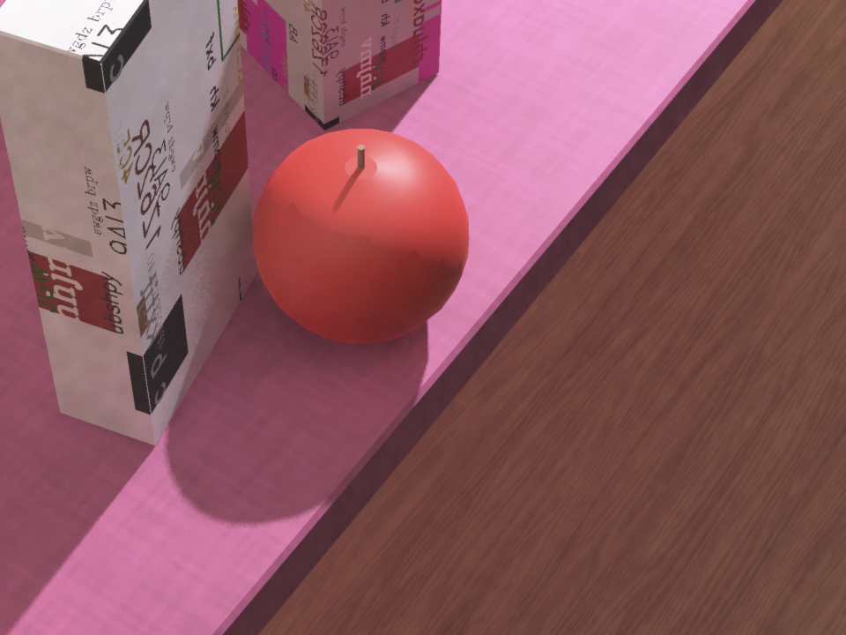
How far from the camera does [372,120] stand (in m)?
0.804

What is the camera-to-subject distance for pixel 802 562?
1.617 metres

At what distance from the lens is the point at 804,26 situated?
2018mm

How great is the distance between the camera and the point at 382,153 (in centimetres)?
69.4

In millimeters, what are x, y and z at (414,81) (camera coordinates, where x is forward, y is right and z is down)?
(814, -3, -97)

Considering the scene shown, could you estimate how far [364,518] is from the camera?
163.4 cm

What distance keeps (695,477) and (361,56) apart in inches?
37.46

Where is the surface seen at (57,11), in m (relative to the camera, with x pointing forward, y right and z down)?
(0.568, -0.105, -0.087)

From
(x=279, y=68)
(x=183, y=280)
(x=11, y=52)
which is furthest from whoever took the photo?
(x=279, y=68)

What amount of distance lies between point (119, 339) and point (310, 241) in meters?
0.075

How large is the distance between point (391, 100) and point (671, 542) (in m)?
0.886

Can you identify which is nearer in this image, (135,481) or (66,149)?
(66,149)

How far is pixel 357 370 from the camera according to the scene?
2.374 feet

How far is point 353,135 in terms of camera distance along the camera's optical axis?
27.69 inches

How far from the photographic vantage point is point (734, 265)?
181.5 cm

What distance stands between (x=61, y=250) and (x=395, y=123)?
20.8 centimetres

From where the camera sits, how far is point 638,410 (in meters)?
1.709

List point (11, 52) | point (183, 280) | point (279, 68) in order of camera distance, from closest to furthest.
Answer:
1. point (11, 52)
2. point (183, 280)
3. point (279, 68)

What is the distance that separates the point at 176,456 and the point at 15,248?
11.8 cm

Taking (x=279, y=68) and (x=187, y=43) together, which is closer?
(x=187, y=43)

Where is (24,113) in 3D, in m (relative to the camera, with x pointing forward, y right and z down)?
(0.585, -0.118, -0.060)

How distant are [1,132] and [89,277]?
0.180 metres

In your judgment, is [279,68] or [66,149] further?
[279,68]
